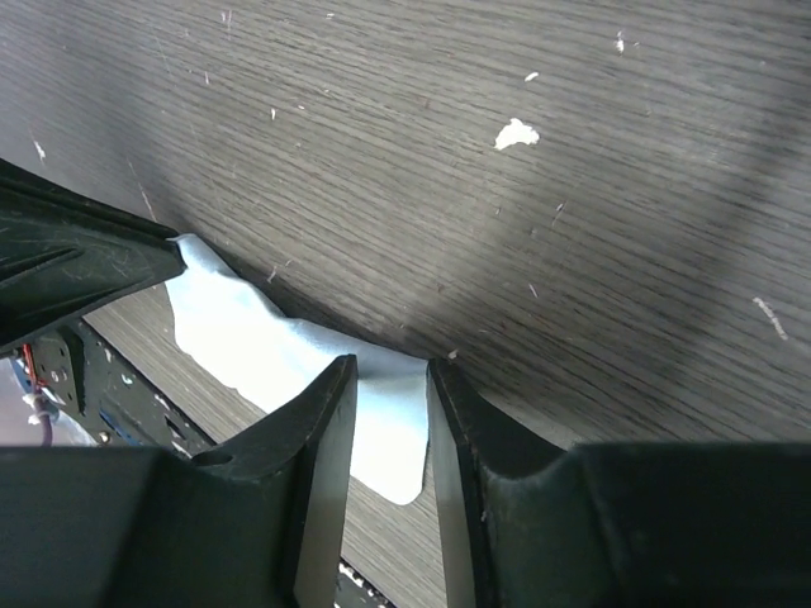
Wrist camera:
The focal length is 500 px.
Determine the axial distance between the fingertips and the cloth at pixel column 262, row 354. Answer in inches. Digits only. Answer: 1.2
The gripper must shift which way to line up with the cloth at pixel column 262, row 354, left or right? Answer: left
